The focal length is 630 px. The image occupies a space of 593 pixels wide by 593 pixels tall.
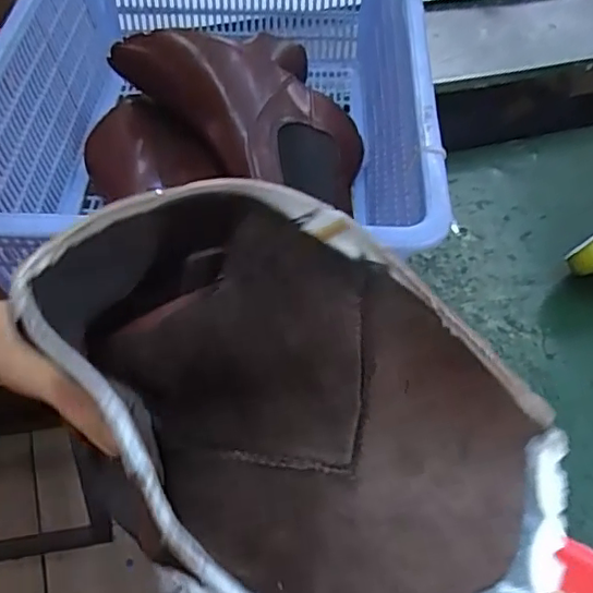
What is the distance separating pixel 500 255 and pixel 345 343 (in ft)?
1.593

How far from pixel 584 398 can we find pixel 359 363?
40.2 centimetres

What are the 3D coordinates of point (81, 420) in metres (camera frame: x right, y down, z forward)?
(-0.097, 0.056, 0.276)

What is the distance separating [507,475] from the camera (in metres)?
0.265

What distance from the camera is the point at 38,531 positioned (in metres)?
1.154

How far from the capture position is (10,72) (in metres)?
0.544

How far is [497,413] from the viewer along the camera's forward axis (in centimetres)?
26.5

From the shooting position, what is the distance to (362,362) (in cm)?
25.0

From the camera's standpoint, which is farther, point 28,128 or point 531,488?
point 28,128

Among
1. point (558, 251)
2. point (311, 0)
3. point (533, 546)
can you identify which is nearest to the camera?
point (533, 546)

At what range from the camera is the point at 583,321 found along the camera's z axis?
63.4cm

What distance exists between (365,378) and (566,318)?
1.467 feet

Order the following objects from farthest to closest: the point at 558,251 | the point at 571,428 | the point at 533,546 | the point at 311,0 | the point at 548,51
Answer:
1. the point at 548,51
2. the point at 311,0
3. the point at 558,251
4. the point at 571,428
5. the point at 533,546

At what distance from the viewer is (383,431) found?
26.1 cm

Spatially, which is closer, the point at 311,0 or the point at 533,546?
the point at 533,546

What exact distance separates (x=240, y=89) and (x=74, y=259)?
1.303ft

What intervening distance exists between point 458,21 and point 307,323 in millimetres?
807

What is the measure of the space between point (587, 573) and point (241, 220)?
0.292 m

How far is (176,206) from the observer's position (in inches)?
9.33

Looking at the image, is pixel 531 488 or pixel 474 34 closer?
pixel 531 488

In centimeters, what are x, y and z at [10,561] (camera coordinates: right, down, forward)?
(-53.2, 49.4, 111.8)

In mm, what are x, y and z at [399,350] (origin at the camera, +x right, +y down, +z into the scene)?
(40, 22, 250)

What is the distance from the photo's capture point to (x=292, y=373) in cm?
25.1
